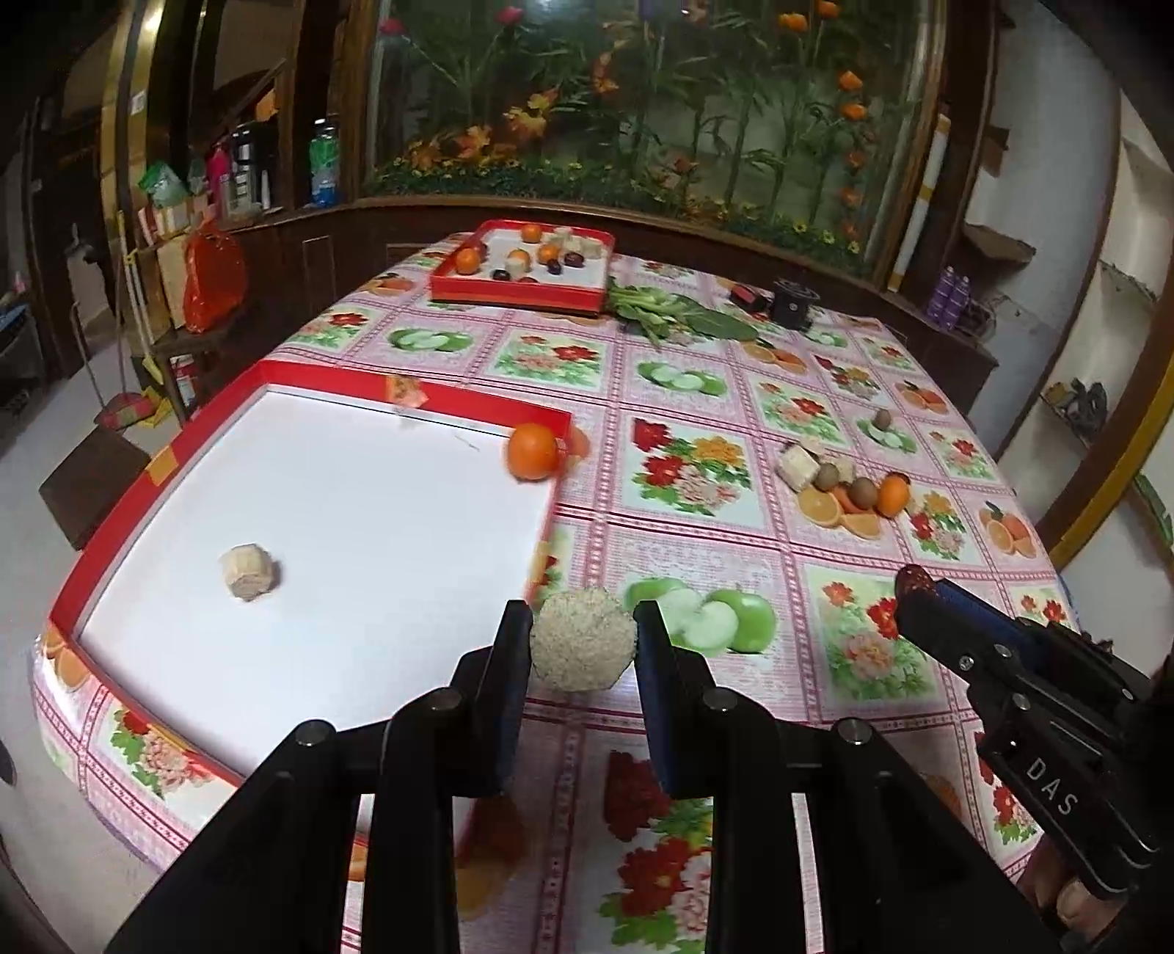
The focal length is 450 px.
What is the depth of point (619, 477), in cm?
27.8
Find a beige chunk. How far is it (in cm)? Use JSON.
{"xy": [250, 574], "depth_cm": 16.1}
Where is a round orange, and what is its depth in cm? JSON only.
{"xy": [532, 448], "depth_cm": 24.3}
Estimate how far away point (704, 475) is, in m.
0.291
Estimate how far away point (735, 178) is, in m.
1.030
